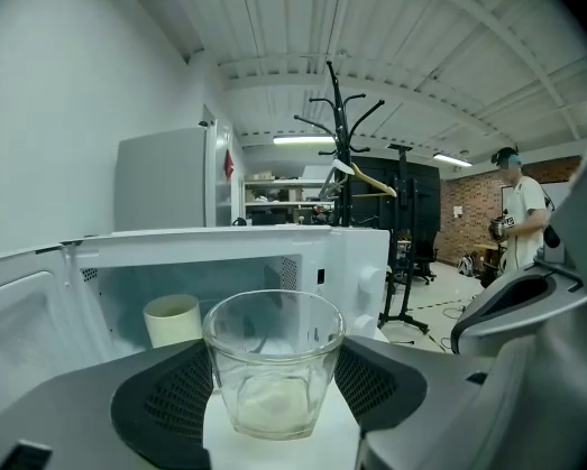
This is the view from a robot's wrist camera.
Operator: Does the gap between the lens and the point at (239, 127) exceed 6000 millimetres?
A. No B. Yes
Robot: A. No
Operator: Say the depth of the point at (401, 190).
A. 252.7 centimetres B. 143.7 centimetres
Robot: B. 143.7 centimetres
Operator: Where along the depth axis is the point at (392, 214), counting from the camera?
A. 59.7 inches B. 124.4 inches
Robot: A. 59.7 inches
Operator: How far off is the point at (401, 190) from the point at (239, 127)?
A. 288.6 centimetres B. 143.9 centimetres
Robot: A. 288.6 centimetres
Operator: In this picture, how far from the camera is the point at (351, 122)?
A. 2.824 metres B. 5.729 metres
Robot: A. 2.824 metres
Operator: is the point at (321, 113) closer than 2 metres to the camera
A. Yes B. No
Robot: B. No
